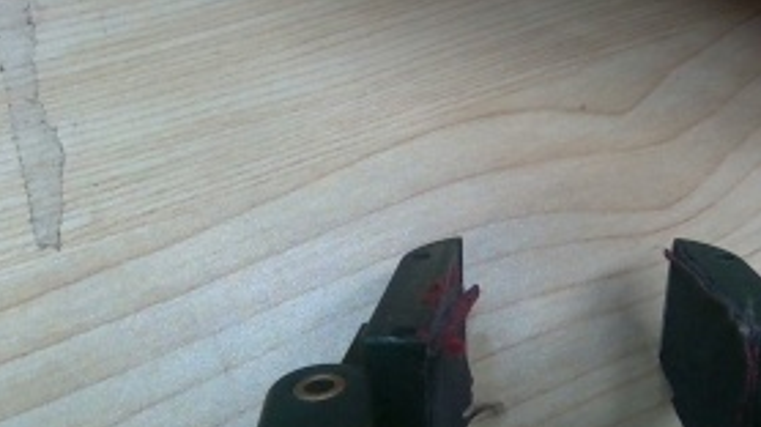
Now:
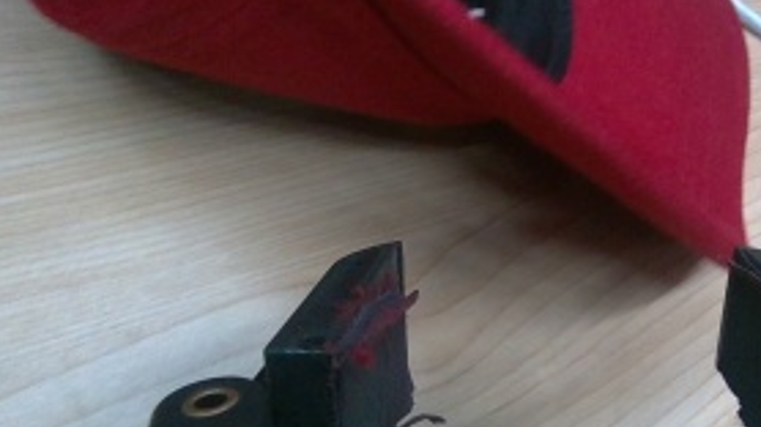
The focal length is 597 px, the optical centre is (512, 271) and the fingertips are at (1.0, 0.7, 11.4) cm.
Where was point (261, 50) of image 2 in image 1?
out of view
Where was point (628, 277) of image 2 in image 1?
out of view
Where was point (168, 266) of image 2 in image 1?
[350, 98]
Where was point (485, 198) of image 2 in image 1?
[710, 11]
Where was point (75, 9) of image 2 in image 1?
out of view
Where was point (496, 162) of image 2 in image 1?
out of view
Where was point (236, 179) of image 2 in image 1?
[415, 5]
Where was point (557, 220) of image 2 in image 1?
out of view
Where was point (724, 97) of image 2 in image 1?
out of view
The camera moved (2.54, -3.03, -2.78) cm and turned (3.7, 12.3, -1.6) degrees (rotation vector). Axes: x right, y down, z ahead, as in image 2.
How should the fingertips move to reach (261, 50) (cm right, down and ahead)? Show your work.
Same point in image 1: out of view, so can't triangulate
Depth by eye ≈ 15.2 cm
Right of the camera = (x - centre x) × depth / focal length = (261 - 512) × 15.2 / 597 = -6.4 cm
Down from the camera = (y - centre y) × depth / focal length = (50 - 271) × 15.2 / 597 = -5.6 cm
Offset = (right, down, depth) - fingertips = (-6.4, -5.6, 15.2) - (1.0, 0.7, 11.4) = (-7.4, -6.3, 3.8) cm
Would the fingertips close on that exact spot? no
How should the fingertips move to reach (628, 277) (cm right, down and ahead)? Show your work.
Same point in image 1: out of view, so can't triangulate
Depth by eye ≈ 18.0 cm
Right of the camera = (x - centre x) × depth / focal length = (628 - 512) × 18.0 / 597 = 3.5 cm
Down from the camera = (y - centre y) × depth / focal length = (277 - 271) × 18.0 / 597 = 0.2 cm
Offset = (right, down, depth) - fingertips = (3.5, 0.2, 18.0) - (1.0, 0.7, 11.4) = (2.5, -0.5, 6.6) cm
Would the fingertips close on that exact spot? no
